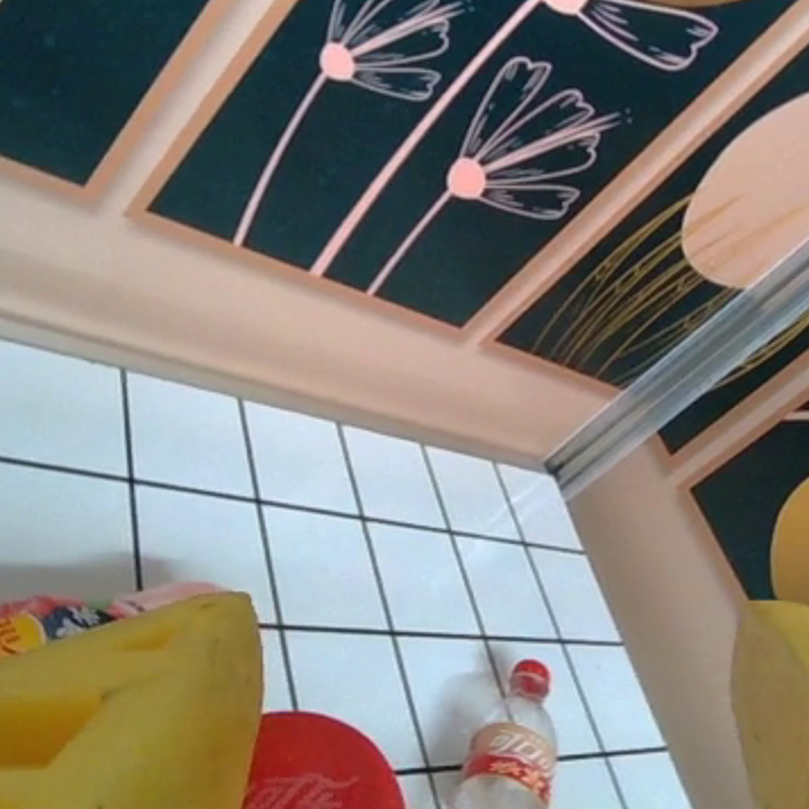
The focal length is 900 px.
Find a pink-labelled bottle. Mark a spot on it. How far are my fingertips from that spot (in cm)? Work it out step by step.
Where the fingertips would meet: pixel (496, 642), depth: about 9.4 cm
Pink-labelled bottle: pixel (499, 807), depth: about 57.2 cm
Forward = object depth - fingertip depth = 57.2 - 9.4 = 47.8 cm
Right of the fingertips: about 0.9 cm
Down from the fingertips: about 28.2 cm
Distance = sqrt(forward^2 + right^2 + down^2) = sqrt(47.8^2 + 0.9^2 + 28.2^2) = 55.5 cm
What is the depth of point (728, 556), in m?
0.892
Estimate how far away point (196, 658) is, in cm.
7.7
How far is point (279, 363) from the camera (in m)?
0.771
